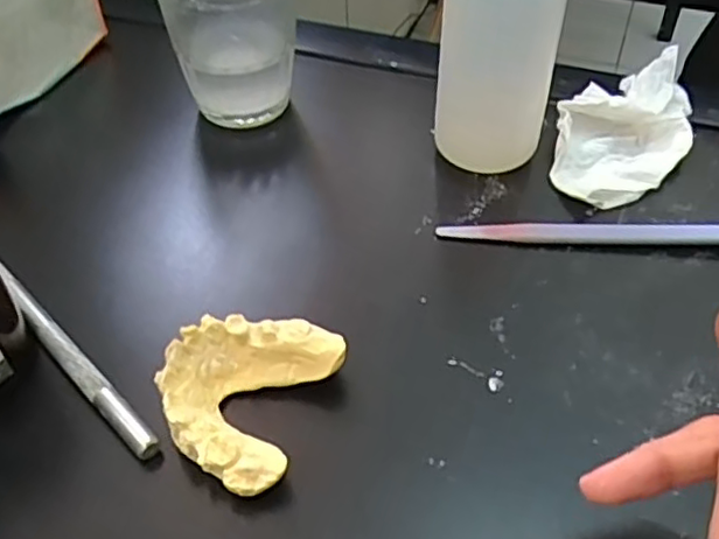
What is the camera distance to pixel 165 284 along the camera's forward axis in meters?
0.440

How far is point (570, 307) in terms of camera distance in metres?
0.273

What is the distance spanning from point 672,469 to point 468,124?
0.170 metres

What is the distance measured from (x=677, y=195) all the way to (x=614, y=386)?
11.0cm

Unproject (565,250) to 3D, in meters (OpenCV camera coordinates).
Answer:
(0.083, -0.008, 0.295)

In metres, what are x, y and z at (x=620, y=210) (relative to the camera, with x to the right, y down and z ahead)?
(0.110, -0.025, 0.309)

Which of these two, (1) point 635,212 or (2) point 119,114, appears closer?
(1) point 635,212

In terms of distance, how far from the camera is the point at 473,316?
27.2 centimetres

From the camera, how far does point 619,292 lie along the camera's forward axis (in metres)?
0.277

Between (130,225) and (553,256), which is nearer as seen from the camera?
(553,256)

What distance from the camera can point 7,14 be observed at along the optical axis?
13.65 inches

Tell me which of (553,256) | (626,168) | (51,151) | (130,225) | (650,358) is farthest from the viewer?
(130,225)

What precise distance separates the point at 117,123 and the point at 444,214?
0.728ft

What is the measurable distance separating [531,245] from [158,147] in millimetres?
250

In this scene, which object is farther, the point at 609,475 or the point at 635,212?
the point at 635,212

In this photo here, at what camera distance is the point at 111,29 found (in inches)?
16.40

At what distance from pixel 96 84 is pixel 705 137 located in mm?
321

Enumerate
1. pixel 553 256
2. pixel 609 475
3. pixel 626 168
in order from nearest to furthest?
pixel 609 475
pixel 553 256
pixel 626 168

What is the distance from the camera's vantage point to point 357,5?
46.2 cm

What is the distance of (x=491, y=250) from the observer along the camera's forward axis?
0.973ft

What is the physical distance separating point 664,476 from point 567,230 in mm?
128

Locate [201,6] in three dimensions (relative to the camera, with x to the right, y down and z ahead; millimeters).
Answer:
(-65, -108, 300)

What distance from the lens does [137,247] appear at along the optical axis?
0.435 meters
